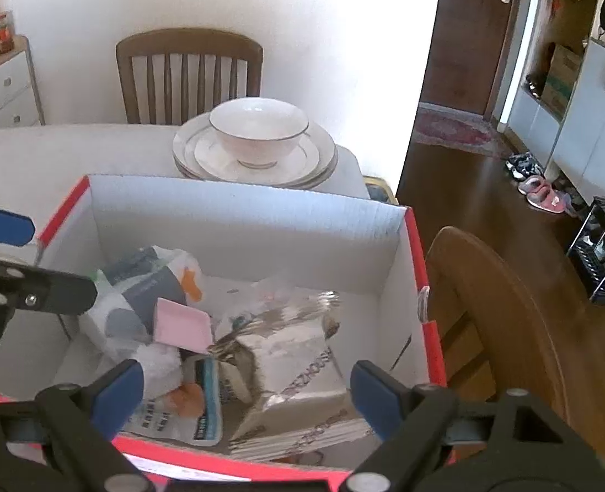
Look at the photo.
### which one closer to camera, the small pink tray seen at [183, 324] or the white bowl seen at [258, 131]?
small pink tray

### Camera-to-silver foil bag seen at [296, 363] range? In metres, please. A rough figure will do. Number only.
0.22

### Compute the depth of the surface at [194, 439] in camera coordinates. In metres, please. A rough figure will do. Number only.
0.25

### If I'm looking through this camera, how far away is the box seen at [377, 299]? In metres, please. A rough figure will do. Number only.
0.37

### Out of the surface at [490, 152] and the surface at [257, 323], which one is the farther away?
surface at [490, 152]

